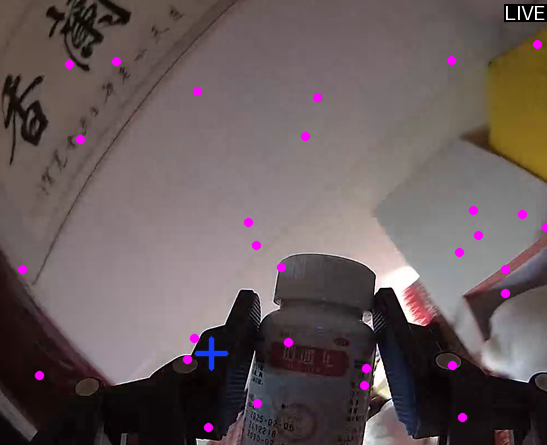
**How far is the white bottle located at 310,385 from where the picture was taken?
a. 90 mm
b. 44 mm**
a.

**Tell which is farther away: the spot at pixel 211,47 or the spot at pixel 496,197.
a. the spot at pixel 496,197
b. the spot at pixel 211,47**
b.

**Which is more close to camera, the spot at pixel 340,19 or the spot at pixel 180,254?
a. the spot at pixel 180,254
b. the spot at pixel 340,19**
b.

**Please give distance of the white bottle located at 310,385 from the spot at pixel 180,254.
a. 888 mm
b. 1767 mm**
a.

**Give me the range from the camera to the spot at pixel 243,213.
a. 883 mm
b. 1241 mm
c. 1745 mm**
a.

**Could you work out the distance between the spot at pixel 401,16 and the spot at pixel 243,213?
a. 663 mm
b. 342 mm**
a.

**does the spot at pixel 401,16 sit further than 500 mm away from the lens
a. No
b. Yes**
b.

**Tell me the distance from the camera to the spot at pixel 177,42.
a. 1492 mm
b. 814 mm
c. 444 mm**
b.

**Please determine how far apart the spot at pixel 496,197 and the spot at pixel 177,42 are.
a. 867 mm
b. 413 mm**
a.

